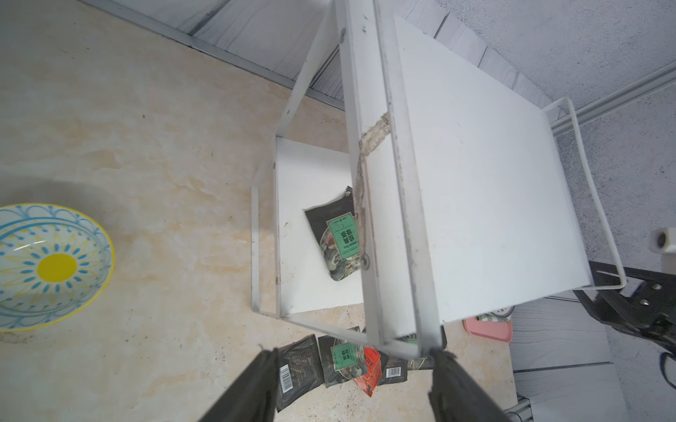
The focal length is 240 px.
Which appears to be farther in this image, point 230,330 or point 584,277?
point 230,330

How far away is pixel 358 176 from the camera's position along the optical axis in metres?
0.125

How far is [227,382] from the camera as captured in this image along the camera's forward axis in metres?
0.343

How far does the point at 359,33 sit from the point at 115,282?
39.1 centimetres

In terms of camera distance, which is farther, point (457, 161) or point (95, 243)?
point (95, 243)

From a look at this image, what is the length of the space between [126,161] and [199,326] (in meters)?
0.245

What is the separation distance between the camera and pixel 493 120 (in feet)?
0.667

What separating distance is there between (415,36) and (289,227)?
0.202 meters

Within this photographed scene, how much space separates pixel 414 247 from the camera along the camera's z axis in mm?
91

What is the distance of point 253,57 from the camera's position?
18.00 inches

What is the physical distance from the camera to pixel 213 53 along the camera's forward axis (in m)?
0.430

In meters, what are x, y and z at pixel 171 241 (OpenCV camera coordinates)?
(-0.256, 0.024, 0.345)

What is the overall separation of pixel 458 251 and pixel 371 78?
10.9cm

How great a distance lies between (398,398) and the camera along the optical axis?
18.84 inches

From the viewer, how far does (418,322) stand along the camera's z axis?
0.085 m

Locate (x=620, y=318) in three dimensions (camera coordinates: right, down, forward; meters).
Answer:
(0.349, 0.112, 0.300)

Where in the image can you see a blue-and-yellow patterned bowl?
[48,266]
